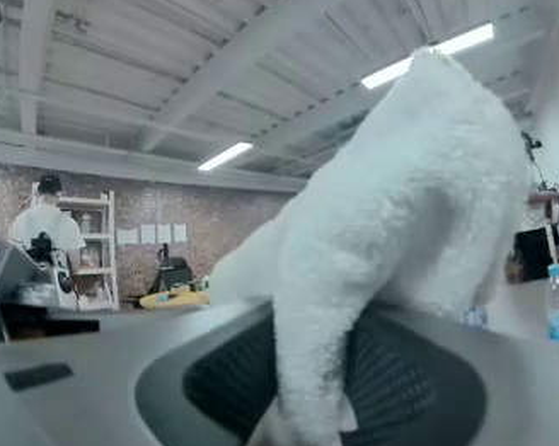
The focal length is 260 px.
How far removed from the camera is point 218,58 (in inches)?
86.42

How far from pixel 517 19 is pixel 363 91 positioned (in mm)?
2151

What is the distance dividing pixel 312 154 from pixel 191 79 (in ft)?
9.025

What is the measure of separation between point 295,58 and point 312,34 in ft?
1.289

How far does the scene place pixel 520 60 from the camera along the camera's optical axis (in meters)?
2.314

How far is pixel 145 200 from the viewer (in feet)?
13.786

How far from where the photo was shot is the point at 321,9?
57.46 inches

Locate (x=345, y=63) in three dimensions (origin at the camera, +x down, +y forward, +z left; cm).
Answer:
(-184.7, 254.7, -73.9)

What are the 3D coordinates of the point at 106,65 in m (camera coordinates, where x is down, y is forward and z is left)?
(-1.534, 2.167, 1.894)

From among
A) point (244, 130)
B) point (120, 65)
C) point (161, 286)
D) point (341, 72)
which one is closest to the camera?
point (120, 65)

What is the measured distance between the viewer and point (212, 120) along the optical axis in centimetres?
359.3

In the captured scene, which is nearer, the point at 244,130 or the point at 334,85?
the point at 334,85

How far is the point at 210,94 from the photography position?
250.8 centimetres

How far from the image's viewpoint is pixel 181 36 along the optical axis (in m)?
1.961

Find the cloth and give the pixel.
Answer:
[394,220]

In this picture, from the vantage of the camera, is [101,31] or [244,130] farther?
[244,130]

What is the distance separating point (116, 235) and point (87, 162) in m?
1.187

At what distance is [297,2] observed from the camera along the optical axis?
4.918ft
